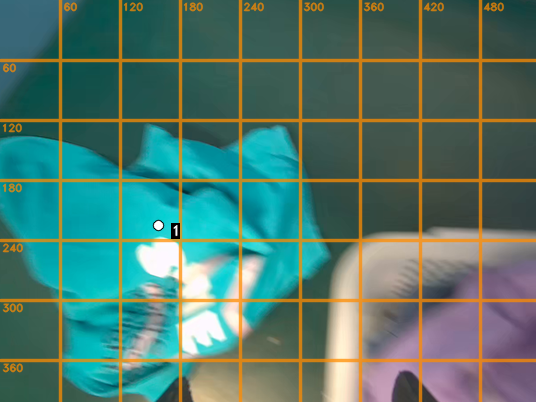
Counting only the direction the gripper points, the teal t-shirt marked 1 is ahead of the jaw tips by 0.17 m.
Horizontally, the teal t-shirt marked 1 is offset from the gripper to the left.
